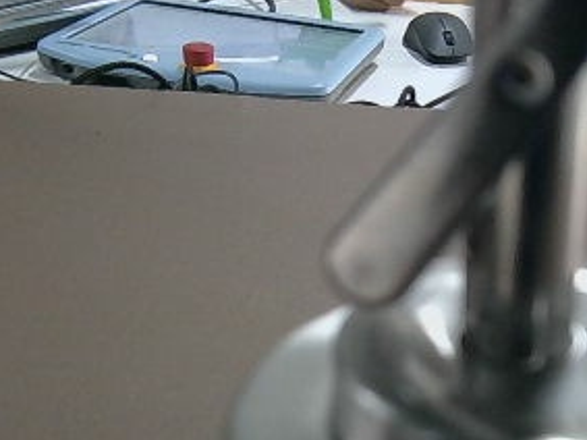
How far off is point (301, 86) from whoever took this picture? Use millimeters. Roughly 889 mm.
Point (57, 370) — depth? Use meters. Roughly 0.371 m.
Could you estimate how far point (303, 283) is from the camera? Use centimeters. Roughly 43.5 cm.
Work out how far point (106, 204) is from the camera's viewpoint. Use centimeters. Roughly 49.9 cm.
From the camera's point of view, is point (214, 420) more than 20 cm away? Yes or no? Yes.
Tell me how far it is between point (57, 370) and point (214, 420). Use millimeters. Roughly 67 mm.
